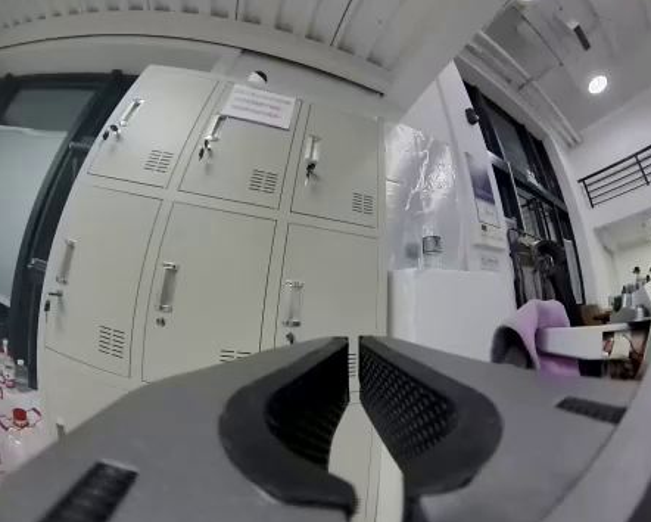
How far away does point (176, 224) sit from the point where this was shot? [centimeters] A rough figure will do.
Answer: 50
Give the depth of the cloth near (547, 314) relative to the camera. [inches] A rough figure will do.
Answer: 7
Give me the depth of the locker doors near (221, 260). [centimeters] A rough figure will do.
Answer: 52
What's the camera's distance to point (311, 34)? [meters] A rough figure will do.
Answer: 1.12
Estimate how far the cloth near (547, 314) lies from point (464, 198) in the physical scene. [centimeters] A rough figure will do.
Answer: 163
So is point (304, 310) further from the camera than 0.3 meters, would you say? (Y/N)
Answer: Y
